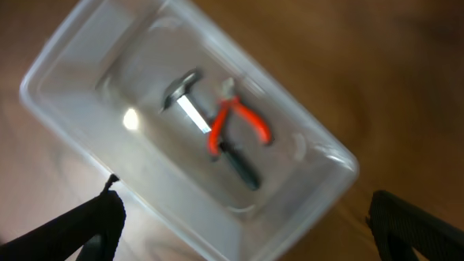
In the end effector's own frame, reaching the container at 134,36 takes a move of 15.1 cm left, 2.7 cm up and 28.8 cm forward.
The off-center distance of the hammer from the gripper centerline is 9.3 cm left.
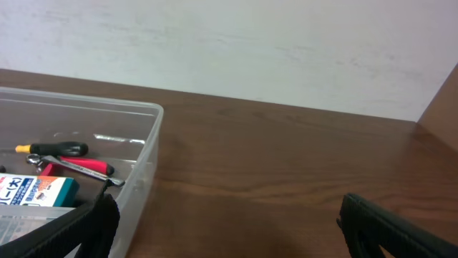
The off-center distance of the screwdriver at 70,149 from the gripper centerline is 22.0 cm left.
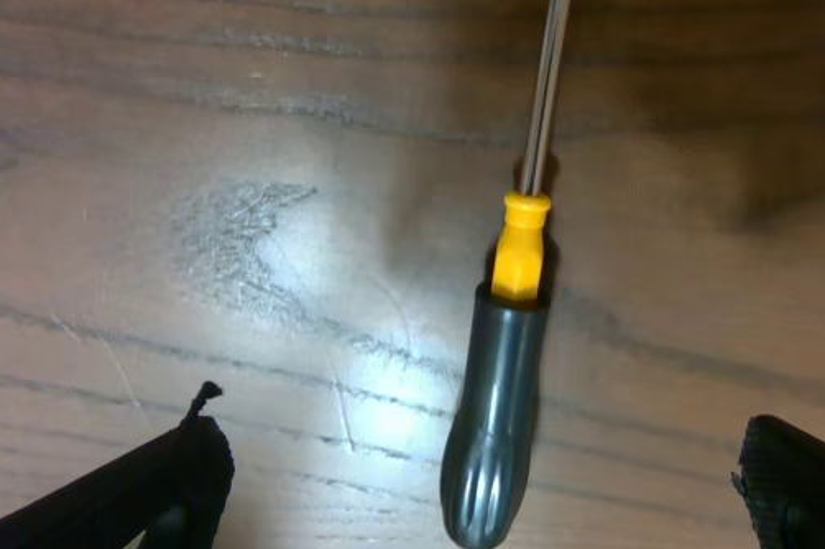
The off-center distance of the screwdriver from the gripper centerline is 0.3 cm right.
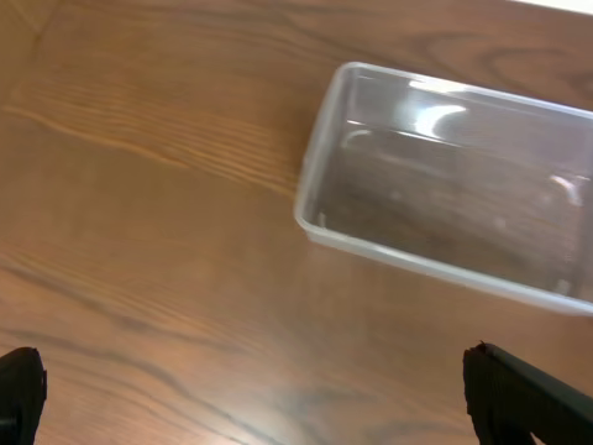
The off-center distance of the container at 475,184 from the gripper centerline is 23.6 cm right.
